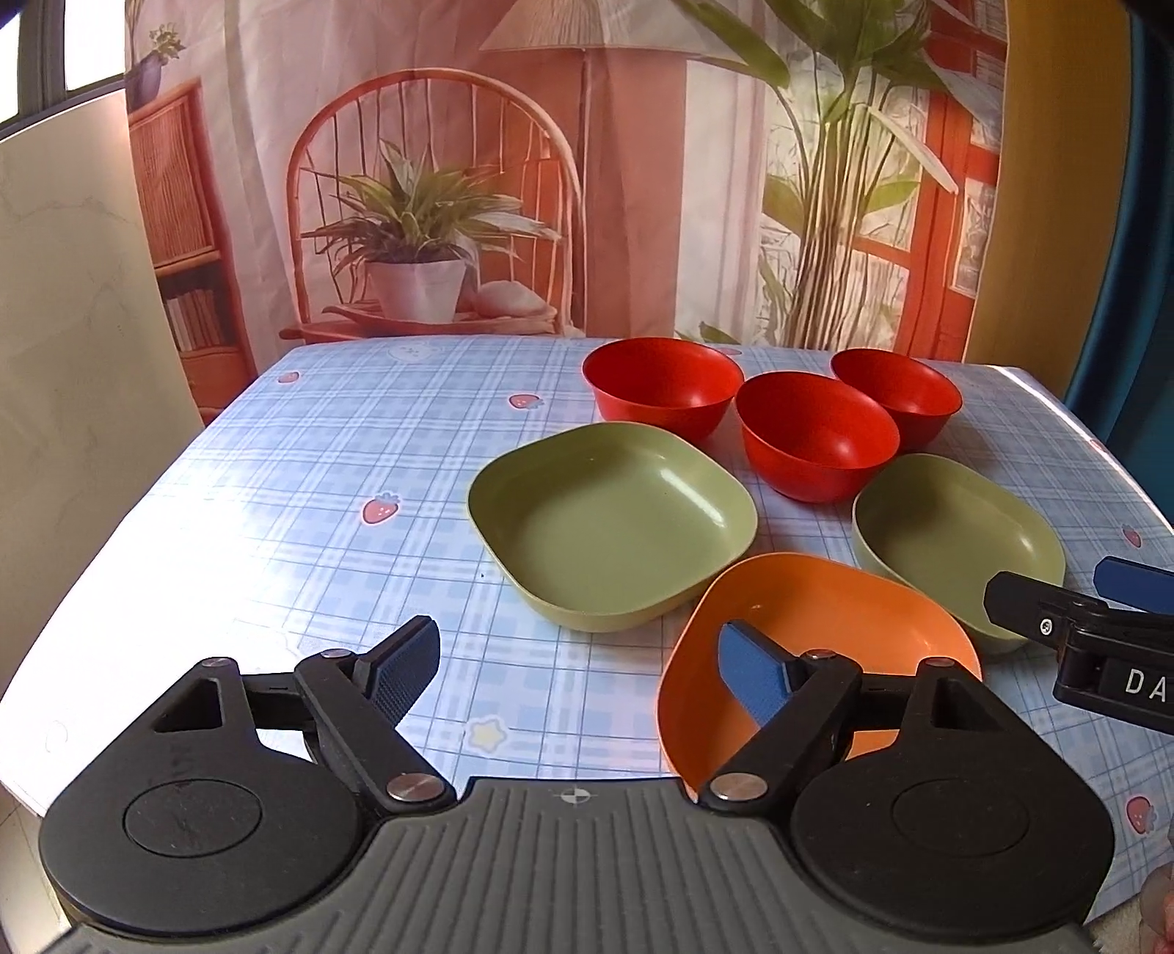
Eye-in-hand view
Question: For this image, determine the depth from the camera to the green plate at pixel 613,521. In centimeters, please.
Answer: It's about 32.7cm away.

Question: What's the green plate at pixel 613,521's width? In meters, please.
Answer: I'd say 0.137m.

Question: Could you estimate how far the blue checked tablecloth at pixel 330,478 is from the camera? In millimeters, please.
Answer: Looks like 385mm.

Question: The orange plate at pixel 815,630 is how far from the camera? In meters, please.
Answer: The camera is 0.266m from the orange plate at pixel 815,630.

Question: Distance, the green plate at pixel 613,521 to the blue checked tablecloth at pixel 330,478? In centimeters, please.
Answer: Best guess: 21.2cm.

